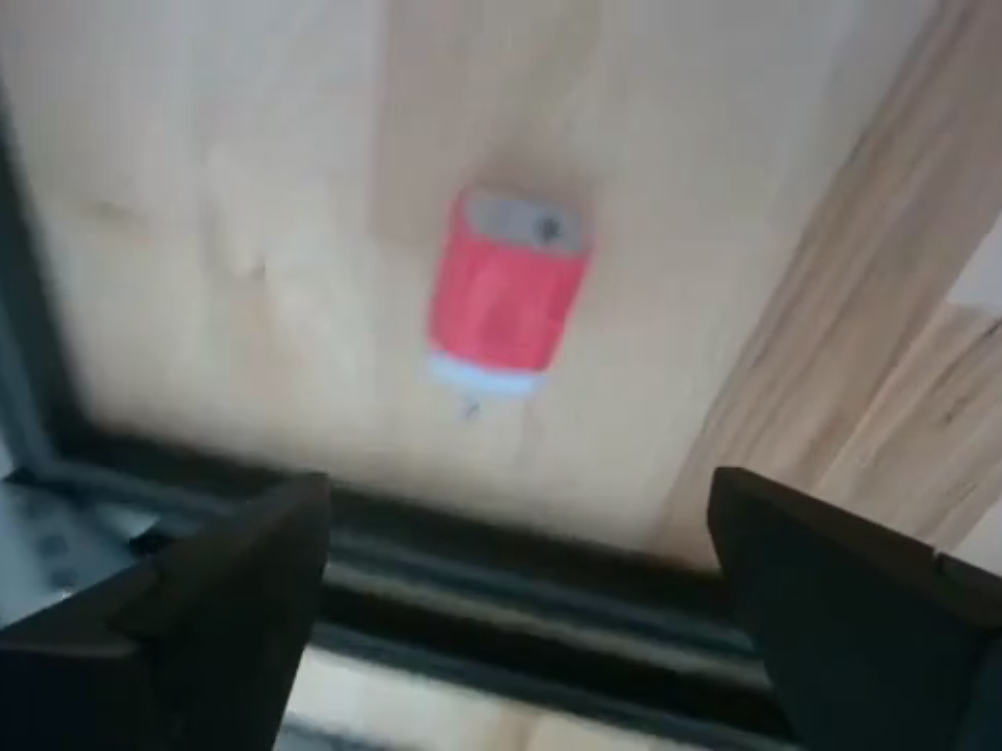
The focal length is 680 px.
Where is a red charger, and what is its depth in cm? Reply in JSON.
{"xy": [516, 249], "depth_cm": 13.3}
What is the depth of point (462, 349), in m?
0.15
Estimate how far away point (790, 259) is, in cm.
14.6
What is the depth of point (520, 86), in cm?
13.7
